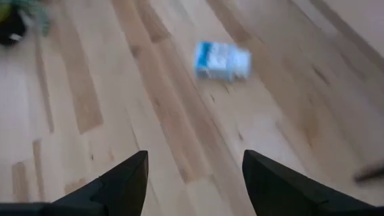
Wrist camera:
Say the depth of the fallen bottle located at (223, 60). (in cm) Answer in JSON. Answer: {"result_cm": 33.1}
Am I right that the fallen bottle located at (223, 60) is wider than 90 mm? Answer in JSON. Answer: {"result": false}
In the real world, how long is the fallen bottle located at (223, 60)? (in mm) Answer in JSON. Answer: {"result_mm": 84}
